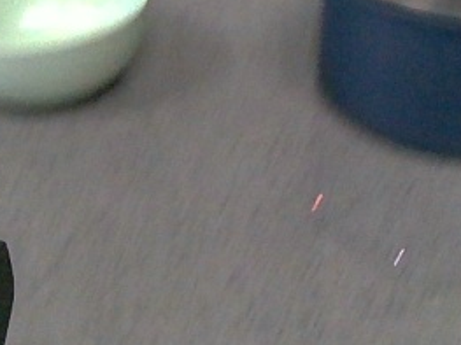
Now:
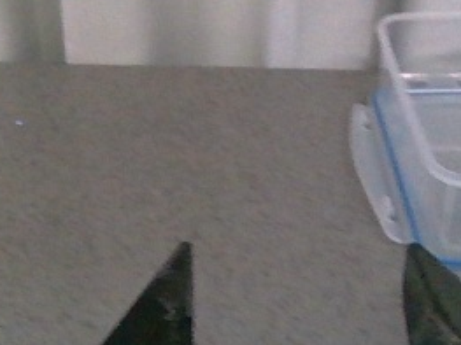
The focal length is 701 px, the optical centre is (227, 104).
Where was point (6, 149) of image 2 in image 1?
out of view
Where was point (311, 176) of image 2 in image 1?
out of view
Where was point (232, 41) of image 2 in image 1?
out of view
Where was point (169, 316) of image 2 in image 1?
on the gripper
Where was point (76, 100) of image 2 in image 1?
out of view
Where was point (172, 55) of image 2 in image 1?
out of view
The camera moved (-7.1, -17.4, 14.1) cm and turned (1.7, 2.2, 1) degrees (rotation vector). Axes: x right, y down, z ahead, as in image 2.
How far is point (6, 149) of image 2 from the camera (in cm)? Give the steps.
In image 1: out of view, so can't triangulate
Estimated depth ~ 52.4 cm
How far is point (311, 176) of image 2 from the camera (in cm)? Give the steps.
In image 1: out of view, so can't triangulate
Estimated depth ~ 49.5 cm
